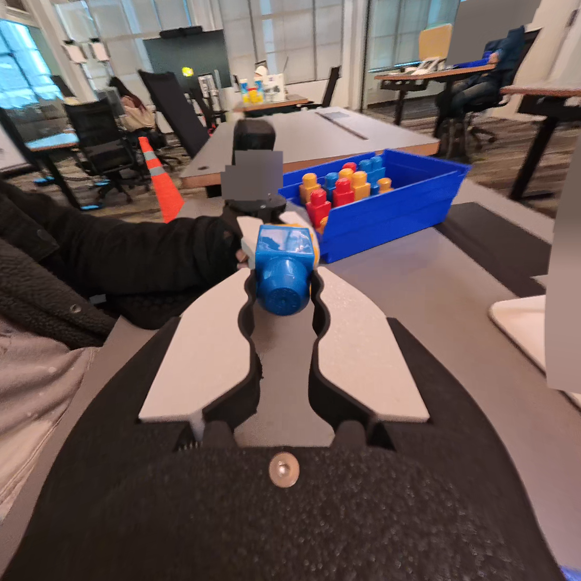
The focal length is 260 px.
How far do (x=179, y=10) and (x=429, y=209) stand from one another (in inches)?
267.27

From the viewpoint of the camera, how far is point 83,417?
61 millimetres

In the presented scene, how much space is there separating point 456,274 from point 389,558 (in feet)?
1.404

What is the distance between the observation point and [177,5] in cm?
453.4

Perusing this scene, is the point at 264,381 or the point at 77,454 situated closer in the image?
the point at 77,454

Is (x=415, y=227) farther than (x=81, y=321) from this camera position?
Yes

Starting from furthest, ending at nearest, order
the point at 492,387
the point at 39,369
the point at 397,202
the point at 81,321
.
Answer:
1. the point at 397,202
2. the point at 81,321
3. the point at 39,369
4. the point at 492,387

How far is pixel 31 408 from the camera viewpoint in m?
0.260

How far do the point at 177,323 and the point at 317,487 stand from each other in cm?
6.6

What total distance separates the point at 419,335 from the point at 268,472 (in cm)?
31.0

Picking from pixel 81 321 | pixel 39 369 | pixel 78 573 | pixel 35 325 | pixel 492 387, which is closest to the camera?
pixel 78 573

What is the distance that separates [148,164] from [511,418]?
257.4 cm

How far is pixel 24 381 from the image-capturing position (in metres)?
0.263

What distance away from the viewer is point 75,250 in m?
0.373

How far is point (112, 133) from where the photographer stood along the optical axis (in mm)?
2856

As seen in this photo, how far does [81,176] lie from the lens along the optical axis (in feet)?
13.039

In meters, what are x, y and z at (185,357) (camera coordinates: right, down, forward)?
(-0.031, 0.020, 0.077)

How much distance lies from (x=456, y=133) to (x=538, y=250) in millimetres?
3210

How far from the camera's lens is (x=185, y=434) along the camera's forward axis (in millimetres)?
60

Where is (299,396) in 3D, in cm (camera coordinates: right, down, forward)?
(0.8, 10.9, 26.9)

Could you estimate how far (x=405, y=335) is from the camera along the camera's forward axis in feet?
0.285

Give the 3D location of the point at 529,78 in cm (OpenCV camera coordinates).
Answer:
(350.8, -311.0, 386.9)

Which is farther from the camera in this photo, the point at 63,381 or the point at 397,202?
the point at 397,202
